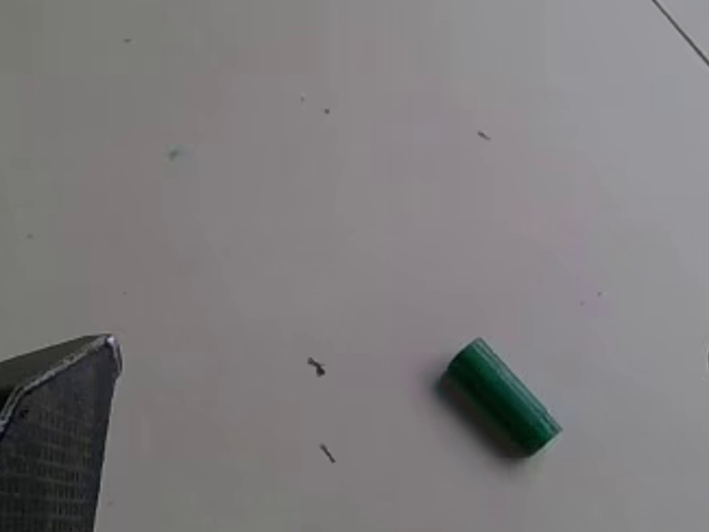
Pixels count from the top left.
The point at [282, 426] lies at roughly 0.199m from the camera.
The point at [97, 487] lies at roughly 0.093m from the camera.
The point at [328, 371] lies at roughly 0.211m from the camera.
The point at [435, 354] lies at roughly 0.220m from the camera.
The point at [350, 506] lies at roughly 0.191m from the camera.
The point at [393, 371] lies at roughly 0.215m from the camera.
